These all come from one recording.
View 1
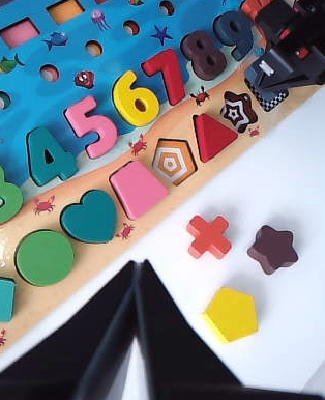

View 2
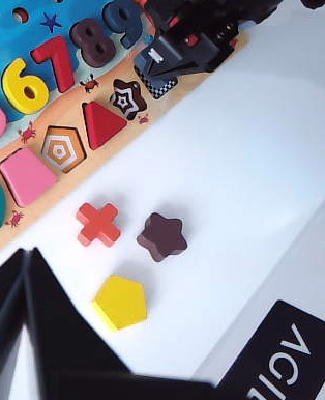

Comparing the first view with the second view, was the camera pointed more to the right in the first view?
no
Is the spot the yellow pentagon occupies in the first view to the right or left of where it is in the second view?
right
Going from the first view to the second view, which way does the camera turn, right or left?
right
